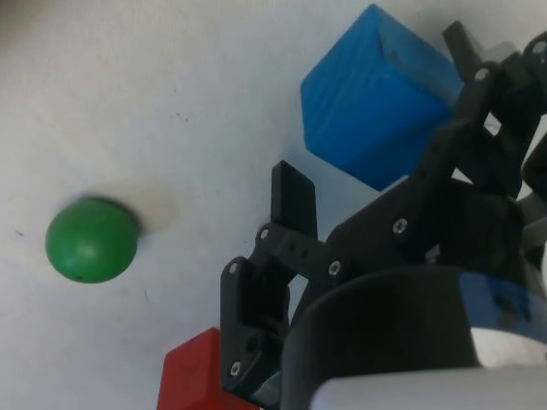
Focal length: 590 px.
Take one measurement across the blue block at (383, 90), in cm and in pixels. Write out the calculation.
Actual span ≈ 6.6 cm
Opposite edges: (330, 162), (421, 40)
Apparent span = √((421 - 330)² + (162 - 40)²) = 152 px
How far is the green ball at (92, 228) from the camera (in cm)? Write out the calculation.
Actual span ≈ 4.2 cm
Opposite edges: (85, 282), (97, 198)
Apparent span = √((97 - 85)² + (282 - 198)²) = 85 px
Depth = focal length × actual span / apparent span = 590 × 4.2 / 85 = 29.2 cm
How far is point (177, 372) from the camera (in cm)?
39.6
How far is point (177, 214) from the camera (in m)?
0.324
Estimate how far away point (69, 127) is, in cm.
28.2
